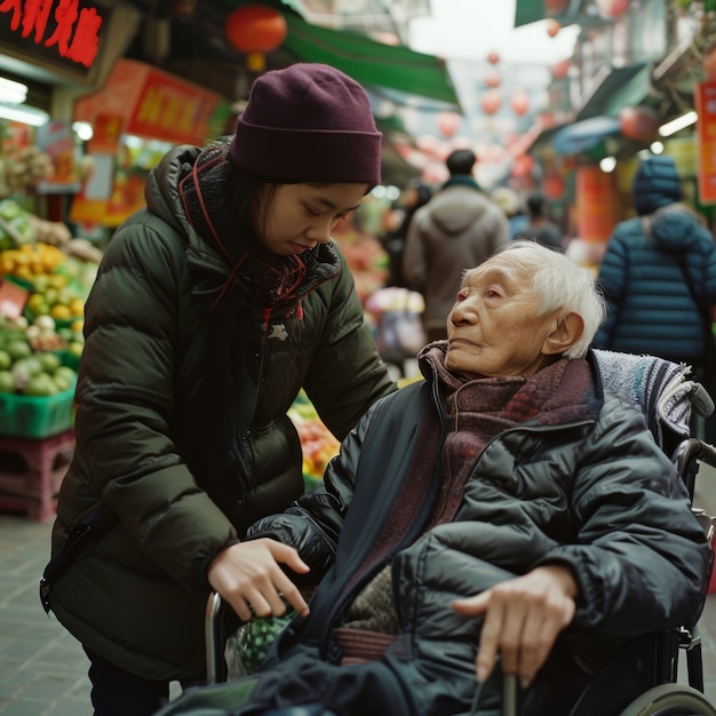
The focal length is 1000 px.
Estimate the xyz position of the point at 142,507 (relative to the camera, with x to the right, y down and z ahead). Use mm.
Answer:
(-410, 284, 1892)

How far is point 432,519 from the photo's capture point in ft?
6.77

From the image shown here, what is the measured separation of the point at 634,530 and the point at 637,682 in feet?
1.11

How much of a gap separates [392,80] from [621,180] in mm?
5074

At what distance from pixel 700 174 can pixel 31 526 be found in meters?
4.52

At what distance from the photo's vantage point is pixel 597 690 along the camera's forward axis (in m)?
1.86

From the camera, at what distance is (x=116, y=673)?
2191 millimetres

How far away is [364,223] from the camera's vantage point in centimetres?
2017

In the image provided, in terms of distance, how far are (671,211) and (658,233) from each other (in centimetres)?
15

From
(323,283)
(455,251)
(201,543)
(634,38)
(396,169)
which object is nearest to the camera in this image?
(201,543)

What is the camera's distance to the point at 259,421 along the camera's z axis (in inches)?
87.0

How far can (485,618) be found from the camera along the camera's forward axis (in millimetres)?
1696

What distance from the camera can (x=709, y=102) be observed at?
6211 millimetres

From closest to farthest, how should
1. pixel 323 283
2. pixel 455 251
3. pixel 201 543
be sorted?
1. pixel 201 543
2. pixel 323 283
3. pixel 455 251

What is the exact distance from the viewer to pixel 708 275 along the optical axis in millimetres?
5309

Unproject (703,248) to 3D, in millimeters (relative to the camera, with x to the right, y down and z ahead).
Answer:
(1844, -582, 5309)

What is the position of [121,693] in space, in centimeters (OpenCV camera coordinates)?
(-52, 74, 220)

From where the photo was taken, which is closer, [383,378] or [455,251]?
[383,378]

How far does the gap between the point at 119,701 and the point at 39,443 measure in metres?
3.79

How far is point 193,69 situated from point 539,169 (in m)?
17.3

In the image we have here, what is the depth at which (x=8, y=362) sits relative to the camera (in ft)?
19.9

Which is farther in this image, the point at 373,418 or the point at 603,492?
the point at 373,418

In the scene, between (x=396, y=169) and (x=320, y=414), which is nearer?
(x=320, y=414)
